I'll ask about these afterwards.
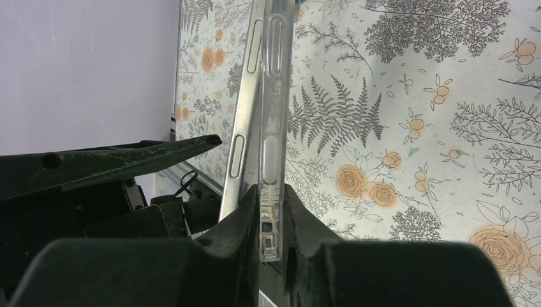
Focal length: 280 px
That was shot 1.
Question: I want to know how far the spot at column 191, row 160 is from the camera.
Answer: 614 millimetres

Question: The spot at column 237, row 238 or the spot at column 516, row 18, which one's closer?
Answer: The spot at column 237, row 238

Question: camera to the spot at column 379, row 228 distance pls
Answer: 308 millimetres

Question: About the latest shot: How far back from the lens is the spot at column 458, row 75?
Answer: 241 millimetres

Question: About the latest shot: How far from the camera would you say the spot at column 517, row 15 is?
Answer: 211 millimetres

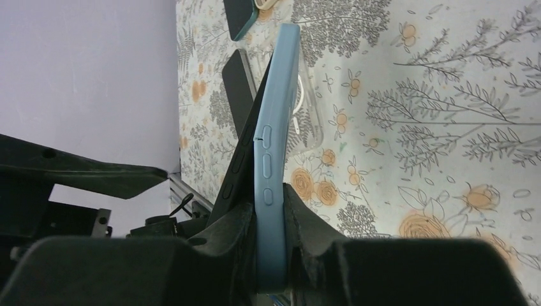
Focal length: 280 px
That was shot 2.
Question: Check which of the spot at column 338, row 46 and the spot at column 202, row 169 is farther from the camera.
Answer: The spot at column 202, row 169

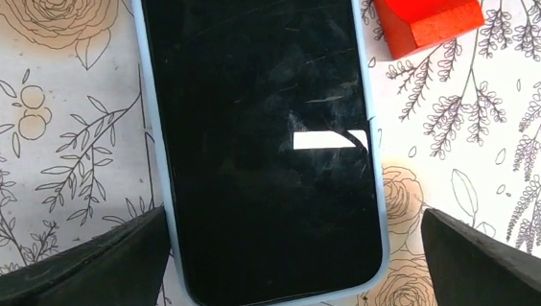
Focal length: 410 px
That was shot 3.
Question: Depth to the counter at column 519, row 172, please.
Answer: 158 millimetres

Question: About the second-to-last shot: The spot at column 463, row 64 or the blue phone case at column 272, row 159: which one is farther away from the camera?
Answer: The spot at column 463, row 64

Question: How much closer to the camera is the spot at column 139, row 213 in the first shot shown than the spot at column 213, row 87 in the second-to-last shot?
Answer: 326 millimetres

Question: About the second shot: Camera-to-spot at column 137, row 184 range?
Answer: 193 millimetres

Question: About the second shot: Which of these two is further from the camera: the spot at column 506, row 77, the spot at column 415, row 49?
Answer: The spot at column 415, row 49

